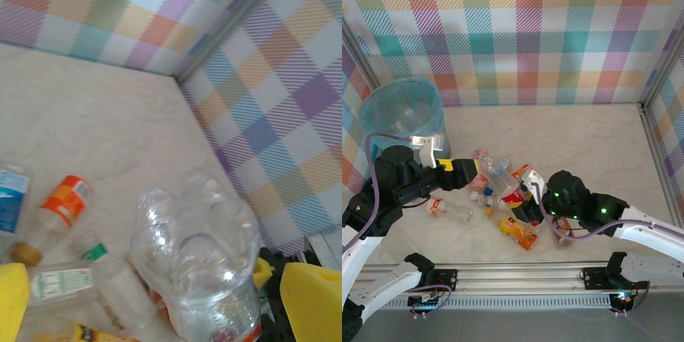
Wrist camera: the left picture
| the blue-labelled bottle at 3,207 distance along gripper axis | 0.244m |
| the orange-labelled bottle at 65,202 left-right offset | left by 0.132m |
